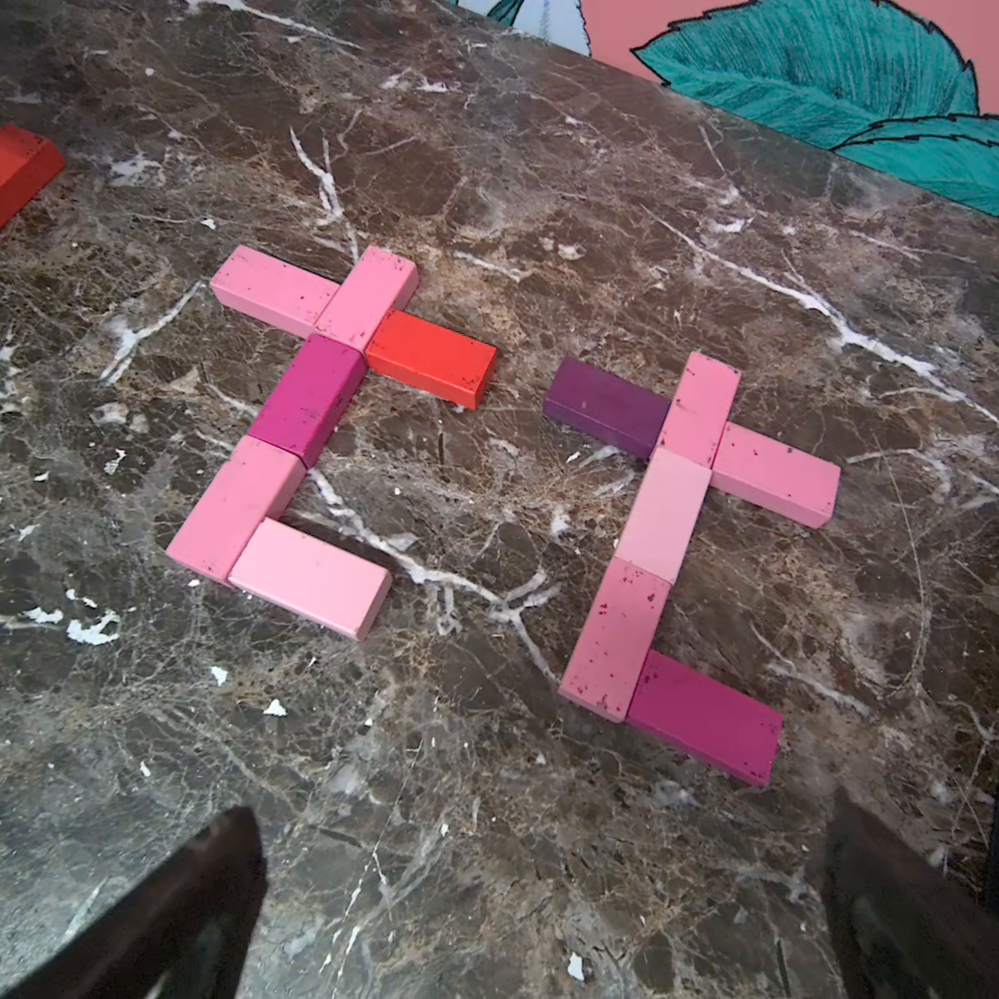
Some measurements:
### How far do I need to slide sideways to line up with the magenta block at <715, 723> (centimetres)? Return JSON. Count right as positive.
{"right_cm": 7.1}

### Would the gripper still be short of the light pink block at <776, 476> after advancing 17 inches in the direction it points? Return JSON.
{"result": false}

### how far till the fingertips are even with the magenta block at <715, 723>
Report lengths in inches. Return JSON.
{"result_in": 4.3}

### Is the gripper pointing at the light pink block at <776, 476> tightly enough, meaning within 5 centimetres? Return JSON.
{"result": false}

